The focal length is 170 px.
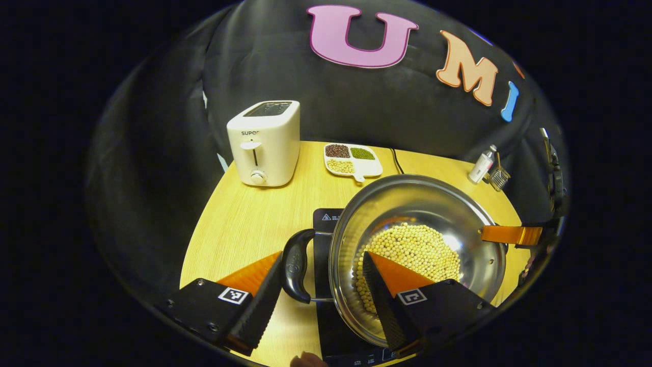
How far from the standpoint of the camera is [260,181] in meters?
0.30

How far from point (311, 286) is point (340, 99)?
1.626ft

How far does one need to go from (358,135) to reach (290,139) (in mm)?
294

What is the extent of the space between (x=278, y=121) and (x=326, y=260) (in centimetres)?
24.4

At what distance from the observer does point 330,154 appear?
17.18 inches

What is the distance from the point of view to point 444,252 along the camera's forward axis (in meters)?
0.19

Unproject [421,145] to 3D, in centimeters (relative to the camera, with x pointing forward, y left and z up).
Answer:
(52.6, -36.1, 17.5)

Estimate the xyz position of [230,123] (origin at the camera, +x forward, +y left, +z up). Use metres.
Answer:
(0.226, 0.165, 0.123)

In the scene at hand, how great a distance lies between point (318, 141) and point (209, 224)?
411 mm

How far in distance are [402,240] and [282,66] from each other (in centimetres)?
52.6

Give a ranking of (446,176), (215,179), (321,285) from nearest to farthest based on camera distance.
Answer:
(321,285) < (446,176) < (215,179)

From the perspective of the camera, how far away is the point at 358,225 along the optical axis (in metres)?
0.18

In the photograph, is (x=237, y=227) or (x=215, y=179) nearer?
(x=237, y=227)

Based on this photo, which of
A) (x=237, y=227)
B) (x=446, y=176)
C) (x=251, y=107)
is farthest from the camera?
(x=446, y=176)

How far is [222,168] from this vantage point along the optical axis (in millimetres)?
511

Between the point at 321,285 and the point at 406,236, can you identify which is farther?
the point at 406,236

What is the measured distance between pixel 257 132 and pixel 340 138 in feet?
1.12

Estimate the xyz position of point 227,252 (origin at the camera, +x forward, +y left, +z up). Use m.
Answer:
(0.209, 0.161, -0.123)

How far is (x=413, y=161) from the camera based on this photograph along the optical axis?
1.610 feet

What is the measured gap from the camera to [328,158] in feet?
1.38

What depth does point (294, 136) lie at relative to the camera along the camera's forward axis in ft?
1.07

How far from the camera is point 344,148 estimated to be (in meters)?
0.47
